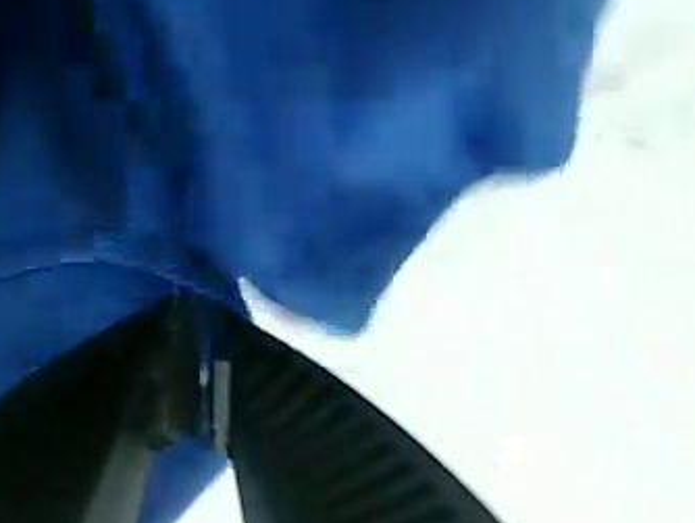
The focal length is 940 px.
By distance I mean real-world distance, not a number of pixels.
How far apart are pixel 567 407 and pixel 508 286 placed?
0.111ft

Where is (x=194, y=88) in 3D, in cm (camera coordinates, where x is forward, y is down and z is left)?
(13.7, -2.6, 2.3)

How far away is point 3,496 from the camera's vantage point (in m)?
0.09

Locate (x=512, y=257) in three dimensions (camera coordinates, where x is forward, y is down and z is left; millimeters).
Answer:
(173, -1, -29)

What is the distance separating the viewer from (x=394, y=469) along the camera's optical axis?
10.0cm

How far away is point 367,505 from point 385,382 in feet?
0.32

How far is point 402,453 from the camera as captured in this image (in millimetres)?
102

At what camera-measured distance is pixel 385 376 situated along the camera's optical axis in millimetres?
193

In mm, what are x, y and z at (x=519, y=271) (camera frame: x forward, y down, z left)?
(175, 2, -31)

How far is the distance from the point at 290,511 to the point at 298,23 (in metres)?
0.07

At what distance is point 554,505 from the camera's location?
0.706ft

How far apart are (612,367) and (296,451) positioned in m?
0.10

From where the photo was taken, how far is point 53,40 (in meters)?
0.14

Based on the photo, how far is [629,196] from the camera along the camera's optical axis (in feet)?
0.54

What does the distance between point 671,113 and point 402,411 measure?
0.268 feet

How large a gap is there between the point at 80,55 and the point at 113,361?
51mm

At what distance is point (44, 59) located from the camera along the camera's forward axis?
0.457 feet

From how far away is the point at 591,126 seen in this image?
155 mm
